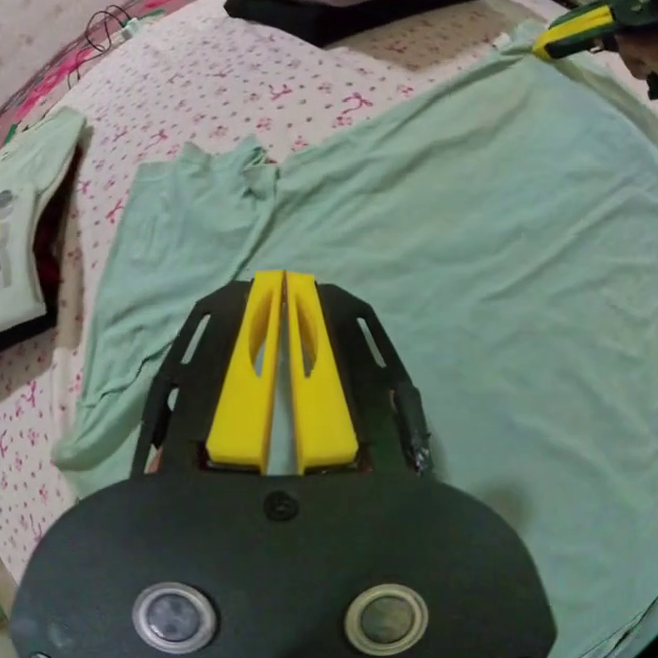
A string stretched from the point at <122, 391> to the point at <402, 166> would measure 279 mm.
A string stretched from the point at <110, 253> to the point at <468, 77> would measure 409 mm.
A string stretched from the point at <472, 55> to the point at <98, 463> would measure 572 mm.
